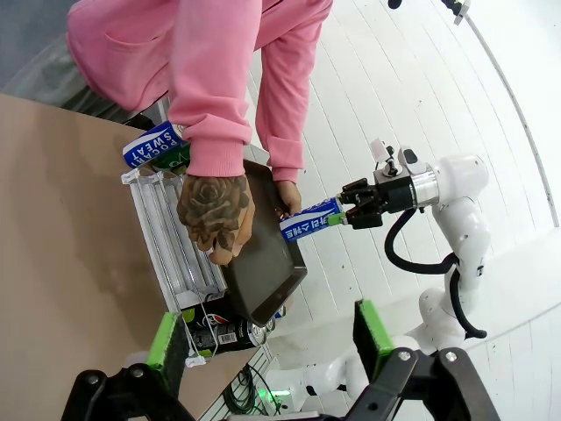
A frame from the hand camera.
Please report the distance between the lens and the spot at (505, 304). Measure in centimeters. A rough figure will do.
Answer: Roughly 172 cm from the viewpoint.
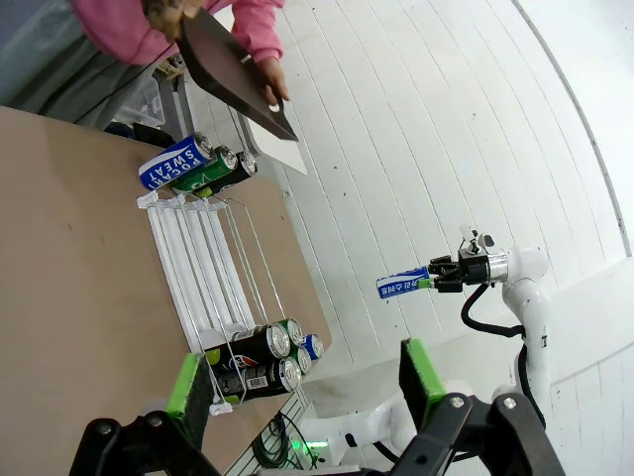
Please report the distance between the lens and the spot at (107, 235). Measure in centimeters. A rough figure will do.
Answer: Roughly 46 cm from the viewpoint.
